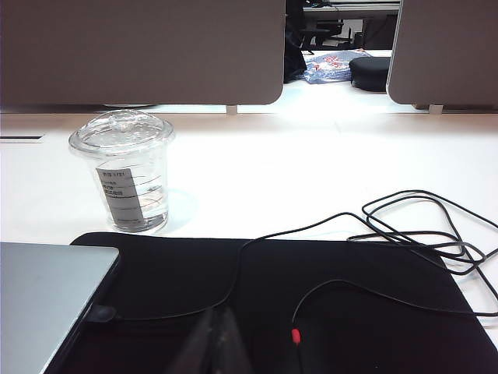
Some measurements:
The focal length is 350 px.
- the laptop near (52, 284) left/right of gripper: left
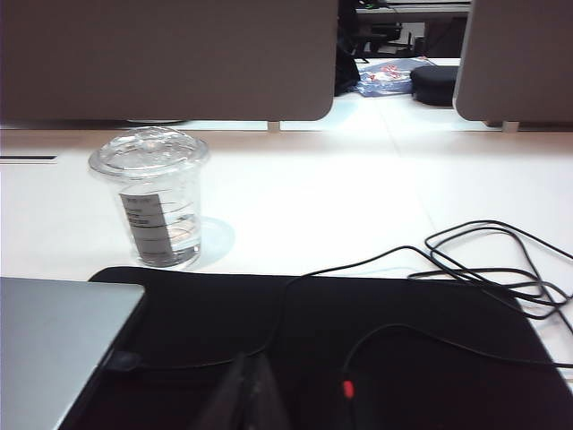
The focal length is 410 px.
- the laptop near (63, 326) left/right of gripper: left
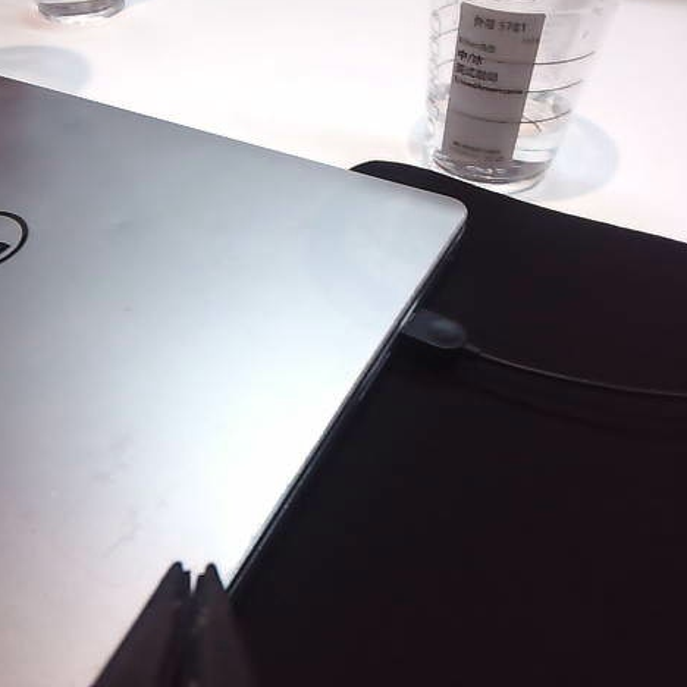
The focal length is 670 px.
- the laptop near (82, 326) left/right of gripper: left
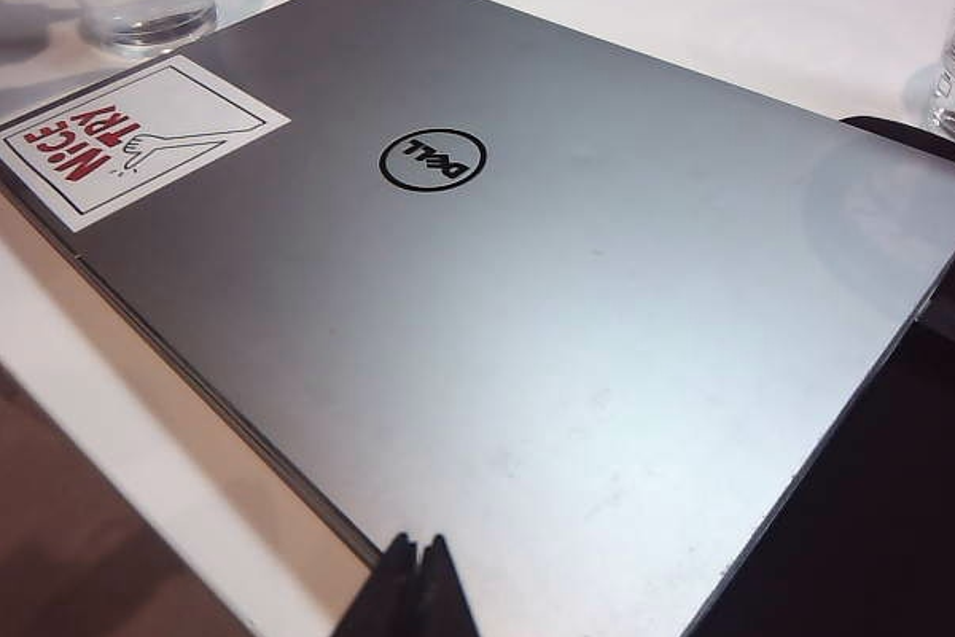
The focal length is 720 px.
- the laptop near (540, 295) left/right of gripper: right
